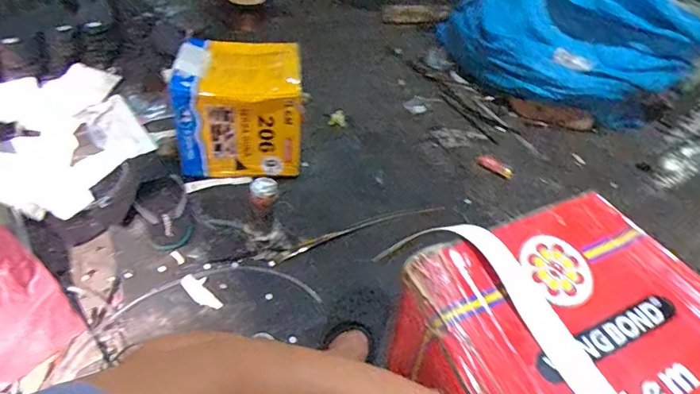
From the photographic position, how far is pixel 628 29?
1.150 meters

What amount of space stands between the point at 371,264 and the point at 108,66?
87.9 centimetres

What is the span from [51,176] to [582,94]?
4.303ft

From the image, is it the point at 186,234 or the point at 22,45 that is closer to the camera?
the point at 186,234

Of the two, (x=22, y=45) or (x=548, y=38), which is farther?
(x=548, y=38)

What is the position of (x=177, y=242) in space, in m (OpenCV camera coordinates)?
(-0.337, 0.089, 0.907)

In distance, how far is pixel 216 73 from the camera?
0.947m

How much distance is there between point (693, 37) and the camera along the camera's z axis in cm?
115.9

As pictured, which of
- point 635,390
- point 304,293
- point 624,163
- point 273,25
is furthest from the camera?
point 273,25

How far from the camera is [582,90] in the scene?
125.1 centimetres

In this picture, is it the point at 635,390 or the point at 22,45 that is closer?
the point at 635,390

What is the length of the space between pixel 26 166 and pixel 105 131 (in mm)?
199

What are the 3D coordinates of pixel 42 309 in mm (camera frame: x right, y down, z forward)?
(-509, 186, 769)

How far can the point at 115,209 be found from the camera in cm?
90.7

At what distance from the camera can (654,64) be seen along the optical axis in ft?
3.956

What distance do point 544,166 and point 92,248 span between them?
1056mm

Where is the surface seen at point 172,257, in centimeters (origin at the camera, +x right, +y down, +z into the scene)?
(-33.9, 11.6, 88.9)

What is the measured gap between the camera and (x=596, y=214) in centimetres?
45.7

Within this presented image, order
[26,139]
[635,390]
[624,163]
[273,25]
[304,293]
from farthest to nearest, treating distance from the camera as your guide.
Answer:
[273,25]
[624,163]
[26,139]
[304,293]
[635,390]

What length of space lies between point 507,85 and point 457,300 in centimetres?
112.1

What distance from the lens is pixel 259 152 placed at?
39.29 inches

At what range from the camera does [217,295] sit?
2.824 feet

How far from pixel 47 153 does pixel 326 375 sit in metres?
0.920
